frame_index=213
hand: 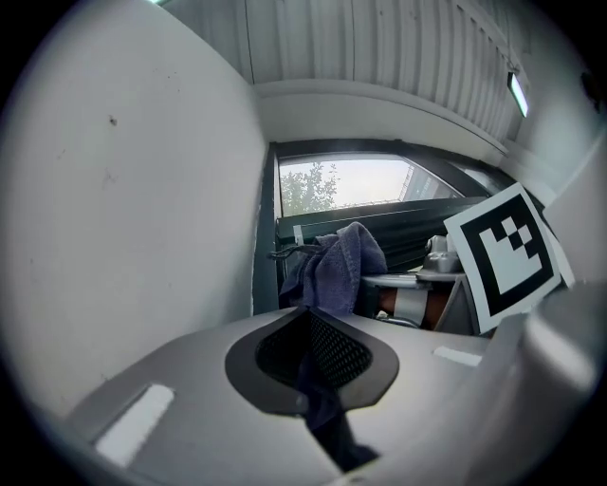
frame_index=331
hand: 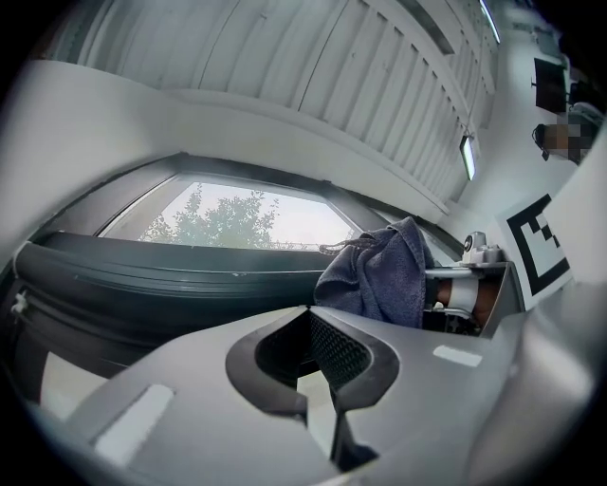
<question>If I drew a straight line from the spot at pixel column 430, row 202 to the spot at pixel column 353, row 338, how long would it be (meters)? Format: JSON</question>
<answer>{"result_m": 2.443}</answer>
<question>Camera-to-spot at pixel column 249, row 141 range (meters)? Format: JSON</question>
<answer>{"result_m": 0.682}</answer>
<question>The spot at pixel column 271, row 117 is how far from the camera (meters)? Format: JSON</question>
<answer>{"result_m": 0.679}</answer>
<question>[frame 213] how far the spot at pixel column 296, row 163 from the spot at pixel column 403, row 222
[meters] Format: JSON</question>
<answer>{"result_m": 0.816}</answer>
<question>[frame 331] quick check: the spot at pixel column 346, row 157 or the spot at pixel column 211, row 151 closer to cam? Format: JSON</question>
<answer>{"result": "spot at pixel column 211, row 151"}</answer>
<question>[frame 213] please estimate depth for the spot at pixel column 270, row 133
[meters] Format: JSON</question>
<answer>{"result_m": 0.740}</answer>
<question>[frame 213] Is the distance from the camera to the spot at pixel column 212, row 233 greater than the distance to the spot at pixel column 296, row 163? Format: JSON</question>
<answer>{"result": false}</answer>
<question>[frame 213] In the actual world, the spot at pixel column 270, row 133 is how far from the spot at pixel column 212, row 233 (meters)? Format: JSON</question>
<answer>{"result_m": 0.908}</answer>
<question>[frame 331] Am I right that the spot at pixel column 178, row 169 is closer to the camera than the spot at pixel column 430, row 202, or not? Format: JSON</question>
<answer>{"result": true}</answer>
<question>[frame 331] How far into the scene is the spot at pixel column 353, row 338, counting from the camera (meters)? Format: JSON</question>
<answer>{"result_m": 0.066}</answer>
